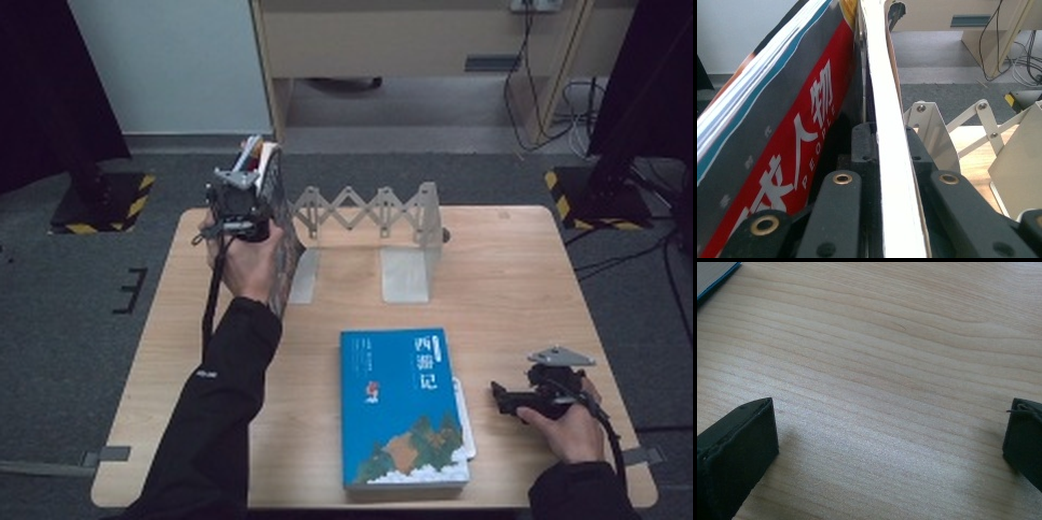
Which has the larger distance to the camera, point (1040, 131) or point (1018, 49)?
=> point (1018, 49)
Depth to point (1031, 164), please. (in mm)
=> 267 millimeters
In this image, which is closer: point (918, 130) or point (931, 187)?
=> point (931, 187)
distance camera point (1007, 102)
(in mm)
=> 1491 millimeters
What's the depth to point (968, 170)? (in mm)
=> 376 millimeters
